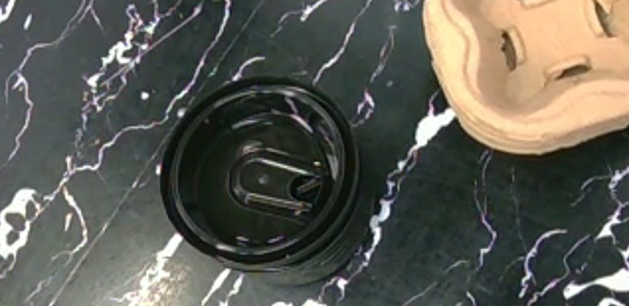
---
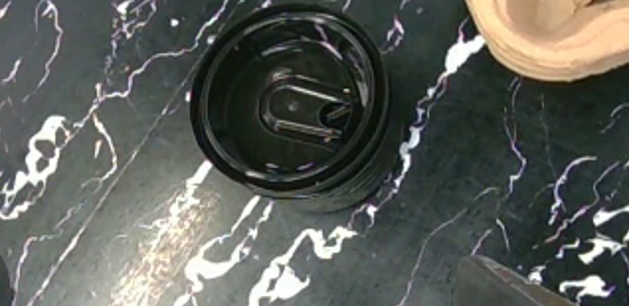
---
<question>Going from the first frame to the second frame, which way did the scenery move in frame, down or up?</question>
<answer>Up</answer>
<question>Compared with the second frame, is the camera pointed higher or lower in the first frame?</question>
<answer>Higher</answer>
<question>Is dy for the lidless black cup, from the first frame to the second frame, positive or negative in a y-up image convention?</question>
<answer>Positive</answer>
